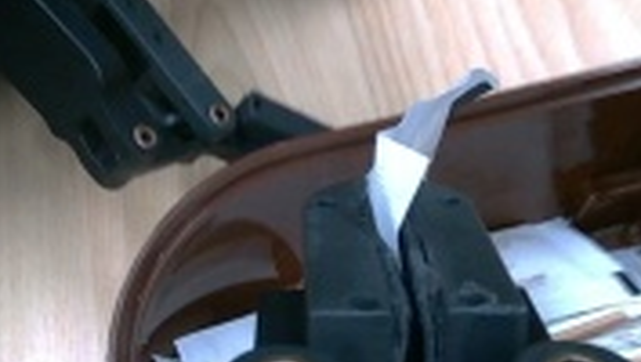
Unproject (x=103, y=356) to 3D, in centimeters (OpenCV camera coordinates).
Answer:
(-5.8, 4.7, 21.0)

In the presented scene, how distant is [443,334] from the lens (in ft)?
0.253

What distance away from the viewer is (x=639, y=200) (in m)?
0.196

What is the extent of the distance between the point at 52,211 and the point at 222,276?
0.088 metres

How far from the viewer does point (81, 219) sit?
0.764ft

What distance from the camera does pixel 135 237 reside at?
0.748 ft

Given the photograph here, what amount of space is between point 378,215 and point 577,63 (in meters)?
0.167

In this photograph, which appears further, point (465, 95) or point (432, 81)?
point (432, 81)

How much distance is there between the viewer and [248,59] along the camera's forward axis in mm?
259

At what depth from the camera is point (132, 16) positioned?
0.184 metres

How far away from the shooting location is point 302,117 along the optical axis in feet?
0.660

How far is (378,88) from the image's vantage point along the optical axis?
247 mm

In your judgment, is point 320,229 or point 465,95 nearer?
point 320,229

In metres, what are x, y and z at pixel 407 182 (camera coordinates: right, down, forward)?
(0.011, 0.000, 0.097)

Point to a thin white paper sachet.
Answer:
(421, 142)

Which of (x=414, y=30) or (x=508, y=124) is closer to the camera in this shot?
(x=508, y=124)

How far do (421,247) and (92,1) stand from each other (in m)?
0.123

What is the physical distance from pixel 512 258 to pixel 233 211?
0.067 m
